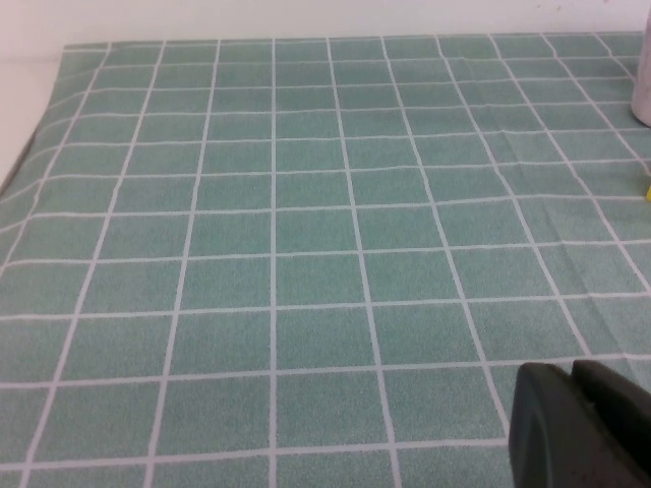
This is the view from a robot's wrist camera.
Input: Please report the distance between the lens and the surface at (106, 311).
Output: roughly 30.8cm
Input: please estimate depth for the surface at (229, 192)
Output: roughly 38.7cm
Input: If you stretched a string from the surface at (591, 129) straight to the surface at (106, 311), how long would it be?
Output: roughly 35.0cm
